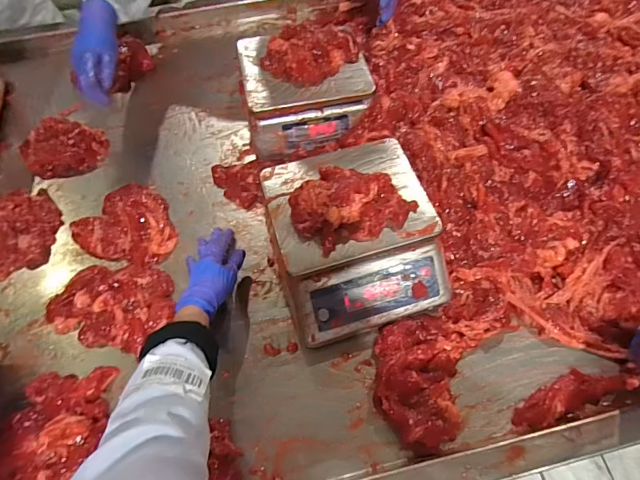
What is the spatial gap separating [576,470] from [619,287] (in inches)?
35.32

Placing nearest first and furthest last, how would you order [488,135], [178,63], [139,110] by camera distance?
[488,135] < [139,110] < [178,63]

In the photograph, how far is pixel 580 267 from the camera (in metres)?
0.587

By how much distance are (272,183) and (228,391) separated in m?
0.296

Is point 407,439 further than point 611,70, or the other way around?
point 611,70

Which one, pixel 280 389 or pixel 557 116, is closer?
pixel 280 389

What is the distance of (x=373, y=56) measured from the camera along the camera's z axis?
0.801 metres

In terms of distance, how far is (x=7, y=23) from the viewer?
908mm

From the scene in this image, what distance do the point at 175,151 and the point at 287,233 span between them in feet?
1.198

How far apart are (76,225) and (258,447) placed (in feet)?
1.554

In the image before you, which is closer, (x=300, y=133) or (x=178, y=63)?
(x=300, y=133)

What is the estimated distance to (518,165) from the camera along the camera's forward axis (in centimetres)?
62.4

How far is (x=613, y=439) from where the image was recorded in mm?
459

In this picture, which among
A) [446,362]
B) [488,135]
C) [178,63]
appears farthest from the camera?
[178,63]

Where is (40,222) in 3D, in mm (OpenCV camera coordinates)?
(-472, -30, 684)

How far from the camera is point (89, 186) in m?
0.740

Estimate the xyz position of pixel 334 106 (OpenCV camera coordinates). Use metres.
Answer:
(0.026, -0.234, 0.694)

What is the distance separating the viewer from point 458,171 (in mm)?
637

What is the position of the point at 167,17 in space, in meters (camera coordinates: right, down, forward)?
(-0.343, -0.501, 0.903)

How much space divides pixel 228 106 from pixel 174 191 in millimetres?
220

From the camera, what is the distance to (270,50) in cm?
69.3

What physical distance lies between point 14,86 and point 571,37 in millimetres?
1164

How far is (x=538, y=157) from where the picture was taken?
618mm
